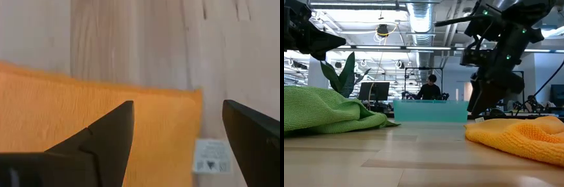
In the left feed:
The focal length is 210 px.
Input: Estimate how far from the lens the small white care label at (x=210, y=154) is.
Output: 5.5 in
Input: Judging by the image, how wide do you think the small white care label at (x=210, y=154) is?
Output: 1.0 in
